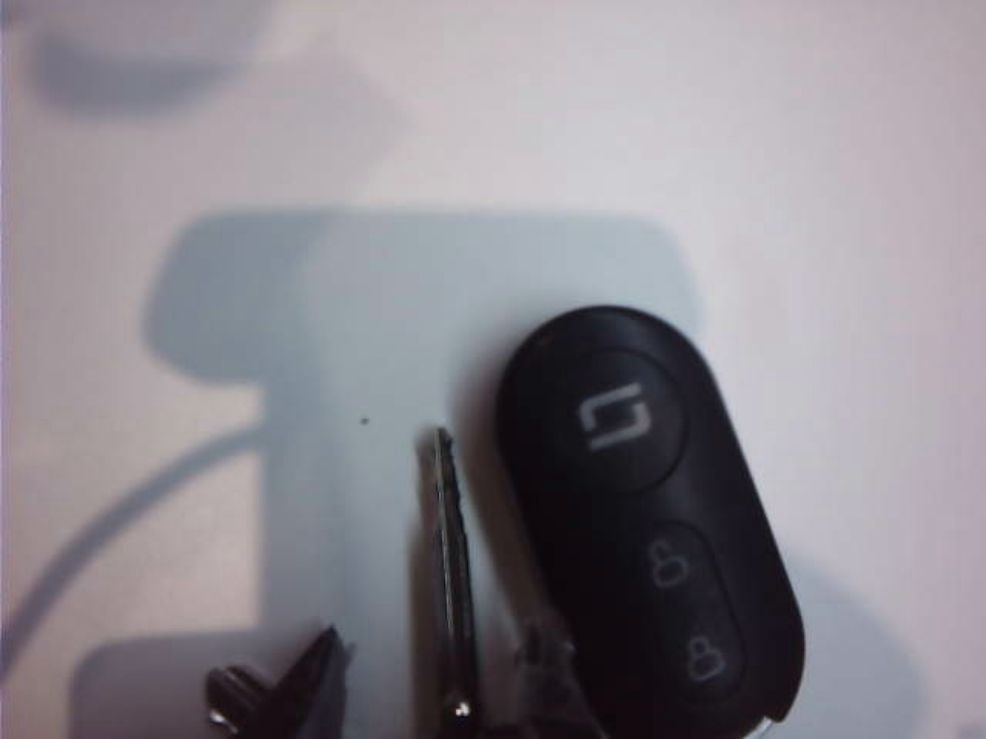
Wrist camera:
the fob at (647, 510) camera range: 9.4cm
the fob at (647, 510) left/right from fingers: 2.8cm to the right
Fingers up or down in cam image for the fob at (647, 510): Up
